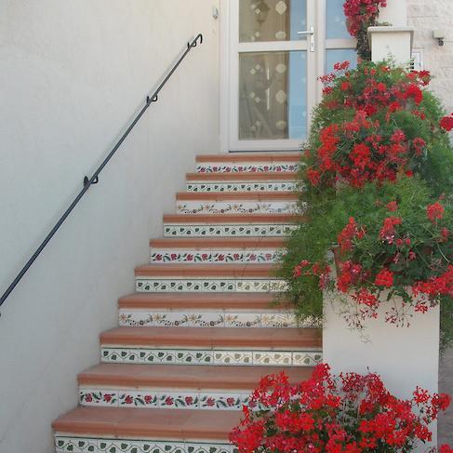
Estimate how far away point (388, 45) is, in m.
4.473
